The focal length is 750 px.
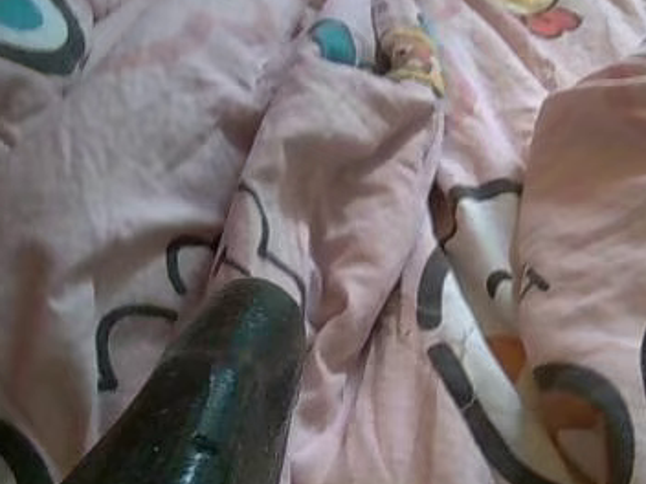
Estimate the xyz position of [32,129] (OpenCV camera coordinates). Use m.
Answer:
(-0.105, -0.041, 0.288)

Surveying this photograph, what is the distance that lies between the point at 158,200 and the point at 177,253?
21 millimetres

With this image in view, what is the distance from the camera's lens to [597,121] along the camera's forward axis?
0.333 m

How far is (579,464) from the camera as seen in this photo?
25.7 cm

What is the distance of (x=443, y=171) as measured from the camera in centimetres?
37.3

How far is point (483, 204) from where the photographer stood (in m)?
0.358

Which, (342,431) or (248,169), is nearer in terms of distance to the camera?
(342,431)

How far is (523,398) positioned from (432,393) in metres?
0.035

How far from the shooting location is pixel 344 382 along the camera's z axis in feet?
0.936

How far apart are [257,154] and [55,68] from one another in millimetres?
84

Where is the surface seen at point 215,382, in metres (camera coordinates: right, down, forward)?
(-0.010, 0.014, 0.072)

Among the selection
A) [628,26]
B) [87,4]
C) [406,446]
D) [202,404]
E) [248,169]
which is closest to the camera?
[202,404]

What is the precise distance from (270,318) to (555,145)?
0.291 meters

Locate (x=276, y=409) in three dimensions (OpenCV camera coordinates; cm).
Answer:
(-0.5, 2.0, 8.7)

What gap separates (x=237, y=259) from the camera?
0.933ft

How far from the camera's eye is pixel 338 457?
0.263m

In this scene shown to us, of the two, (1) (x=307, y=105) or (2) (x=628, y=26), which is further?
(2) (x=628, y=26)

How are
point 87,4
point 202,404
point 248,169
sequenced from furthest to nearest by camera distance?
point 87,4, point 248,169, point 202,404

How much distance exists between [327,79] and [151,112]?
0.265ft

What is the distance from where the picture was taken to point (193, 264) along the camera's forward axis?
0.298 meters

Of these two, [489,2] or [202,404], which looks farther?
[489,2]

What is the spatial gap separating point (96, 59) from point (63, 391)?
0.140 m

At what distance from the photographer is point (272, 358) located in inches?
3.42
